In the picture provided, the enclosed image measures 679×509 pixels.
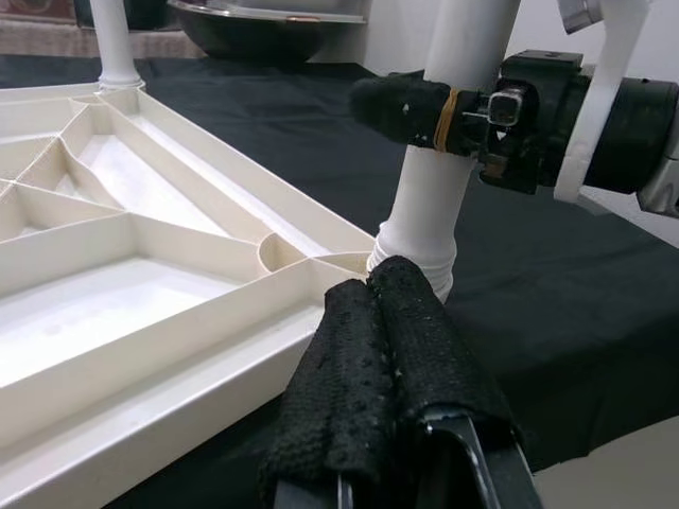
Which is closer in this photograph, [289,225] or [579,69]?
[579,69]

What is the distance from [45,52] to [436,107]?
2.828ft

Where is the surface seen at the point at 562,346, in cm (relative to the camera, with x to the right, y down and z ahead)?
(14.4, 6.1, 28.4)

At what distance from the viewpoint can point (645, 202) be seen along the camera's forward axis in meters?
0.16

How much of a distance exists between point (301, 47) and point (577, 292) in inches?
28.19

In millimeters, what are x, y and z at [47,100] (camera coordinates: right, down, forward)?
(-297, -154, 433)

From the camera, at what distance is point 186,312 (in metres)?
0.20

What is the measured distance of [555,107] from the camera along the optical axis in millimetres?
162

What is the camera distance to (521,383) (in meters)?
0.26

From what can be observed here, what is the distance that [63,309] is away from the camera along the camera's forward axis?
236 mm

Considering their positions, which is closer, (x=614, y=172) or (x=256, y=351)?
(x=614, y=172)

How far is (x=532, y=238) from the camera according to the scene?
16.04 inches

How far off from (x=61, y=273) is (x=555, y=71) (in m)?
0.27

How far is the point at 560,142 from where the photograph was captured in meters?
0.17

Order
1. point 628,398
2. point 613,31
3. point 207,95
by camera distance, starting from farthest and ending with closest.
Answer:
1. point 207,95
2. point 628,398
3. point 613,31

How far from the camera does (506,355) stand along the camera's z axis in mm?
266

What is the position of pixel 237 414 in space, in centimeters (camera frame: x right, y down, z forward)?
(-4.6, 7.0, 18.7)

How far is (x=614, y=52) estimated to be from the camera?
145 mm

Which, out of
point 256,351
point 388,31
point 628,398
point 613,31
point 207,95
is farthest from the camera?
point 388,31

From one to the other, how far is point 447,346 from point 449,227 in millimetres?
174

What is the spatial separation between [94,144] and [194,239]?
0.25 m

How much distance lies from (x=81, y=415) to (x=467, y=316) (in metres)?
0.22

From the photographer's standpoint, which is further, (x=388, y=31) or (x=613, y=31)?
(x=388, y=31)
